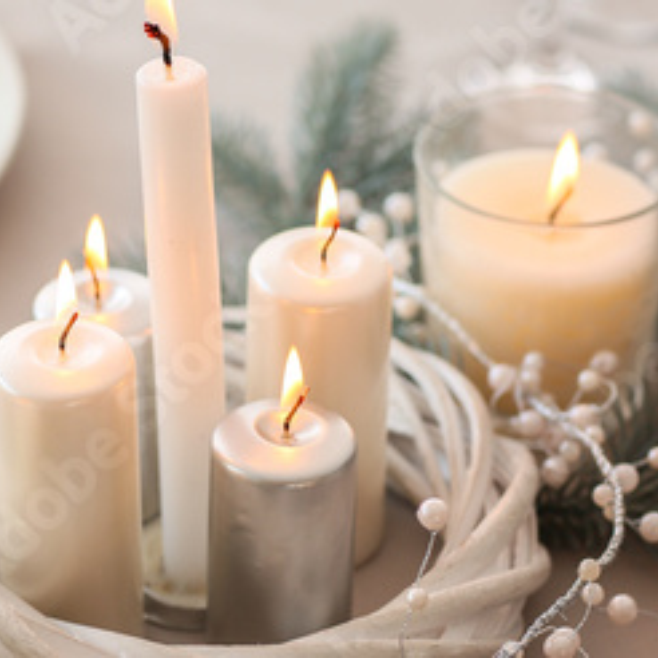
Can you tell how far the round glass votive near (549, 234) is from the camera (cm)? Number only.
81.6
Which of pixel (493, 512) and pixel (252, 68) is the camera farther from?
pixel (252, 68)
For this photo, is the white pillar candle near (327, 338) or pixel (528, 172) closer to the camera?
white pillar candle near (327, 338)
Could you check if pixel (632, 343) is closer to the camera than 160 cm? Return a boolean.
true
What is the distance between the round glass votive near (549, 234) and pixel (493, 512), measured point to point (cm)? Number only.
12.4
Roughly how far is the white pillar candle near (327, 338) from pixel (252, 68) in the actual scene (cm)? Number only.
30.6
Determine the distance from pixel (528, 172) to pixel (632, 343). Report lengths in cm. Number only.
7.5
